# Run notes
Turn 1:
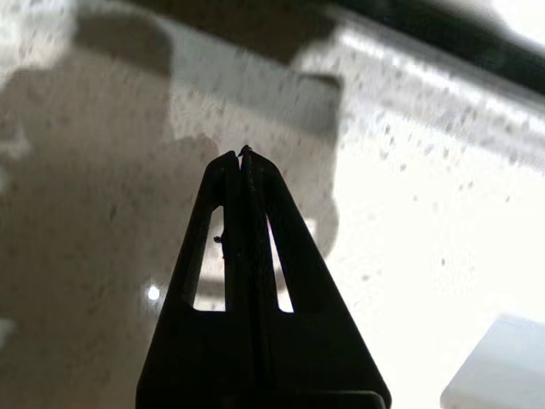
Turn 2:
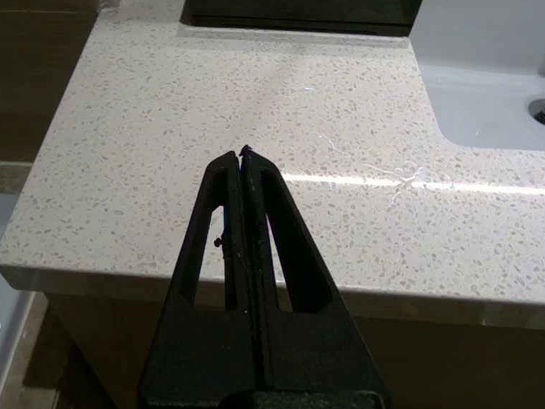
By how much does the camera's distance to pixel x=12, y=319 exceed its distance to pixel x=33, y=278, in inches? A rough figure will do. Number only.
8
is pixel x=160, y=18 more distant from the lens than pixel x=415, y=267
Yes
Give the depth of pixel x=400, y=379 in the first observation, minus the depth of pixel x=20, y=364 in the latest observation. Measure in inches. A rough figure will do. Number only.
-10
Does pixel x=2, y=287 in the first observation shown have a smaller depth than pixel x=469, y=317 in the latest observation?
Yes
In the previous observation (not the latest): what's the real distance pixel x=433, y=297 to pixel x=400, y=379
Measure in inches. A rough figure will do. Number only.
2
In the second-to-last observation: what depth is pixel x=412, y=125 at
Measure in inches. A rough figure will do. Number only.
7
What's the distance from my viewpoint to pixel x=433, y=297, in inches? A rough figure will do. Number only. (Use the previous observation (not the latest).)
8
